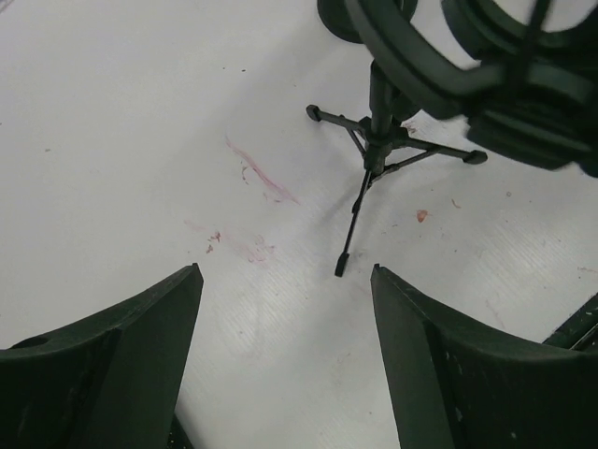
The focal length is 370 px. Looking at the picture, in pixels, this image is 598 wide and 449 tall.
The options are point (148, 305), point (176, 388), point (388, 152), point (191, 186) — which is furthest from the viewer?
point (191, 186)

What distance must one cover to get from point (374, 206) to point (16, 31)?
0.50 meters

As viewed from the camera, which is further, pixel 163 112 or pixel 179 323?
pixel 163 112

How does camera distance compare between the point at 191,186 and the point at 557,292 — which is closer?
the point at 557,292

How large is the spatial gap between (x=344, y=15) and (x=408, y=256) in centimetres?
26.7

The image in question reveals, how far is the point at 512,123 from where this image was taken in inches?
5.84

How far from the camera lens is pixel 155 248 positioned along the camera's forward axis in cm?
39.2

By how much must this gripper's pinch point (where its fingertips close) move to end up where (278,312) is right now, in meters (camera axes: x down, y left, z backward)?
(0.065, 0.016, -0.216)

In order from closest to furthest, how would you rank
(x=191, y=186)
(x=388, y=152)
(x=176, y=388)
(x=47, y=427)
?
1. (x=47, y=427)
2. (x=176, y=388)
3. (x=388, y=152)
4. (x=191, y=186)

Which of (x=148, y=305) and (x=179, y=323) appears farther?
(x=179, y=323)

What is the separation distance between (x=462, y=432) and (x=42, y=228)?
474mm

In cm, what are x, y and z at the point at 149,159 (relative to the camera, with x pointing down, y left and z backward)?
(-7.8, 17.0, -40.8)

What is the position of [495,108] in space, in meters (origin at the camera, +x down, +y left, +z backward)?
(-0.049, -0.079, -0.148)

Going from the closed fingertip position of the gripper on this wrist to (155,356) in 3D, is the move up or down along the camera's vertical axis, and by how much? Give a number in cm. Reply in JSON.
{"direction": "down", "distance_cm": 1.8}

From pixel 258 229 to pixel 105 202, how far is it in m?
0.18

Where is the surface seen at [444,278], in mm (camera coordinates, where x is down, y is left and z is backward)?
(47, -137, -351)

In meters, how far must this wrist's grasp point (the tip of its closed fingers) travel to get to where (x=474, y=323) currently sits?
0.08

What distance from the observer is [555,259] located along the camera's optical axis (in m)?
0.34

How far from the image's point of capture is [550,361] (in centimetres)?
4.4

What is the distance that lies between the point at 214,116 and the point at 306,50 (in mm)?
126

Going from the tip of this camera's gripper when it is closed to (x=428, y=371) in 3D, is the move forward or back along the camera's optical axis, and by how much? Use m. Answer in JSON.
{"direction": "back", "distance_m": 0.065}

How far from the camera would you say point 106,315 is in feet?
0.30

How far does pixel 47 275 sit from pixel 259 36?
0.36m

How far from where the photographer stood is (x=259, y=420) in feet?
1.15

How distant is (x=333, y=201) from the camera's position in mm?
375

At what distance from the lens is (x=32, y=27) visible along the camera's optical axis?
0.46m

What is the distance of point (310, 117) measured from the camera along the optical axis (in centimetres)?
39.1
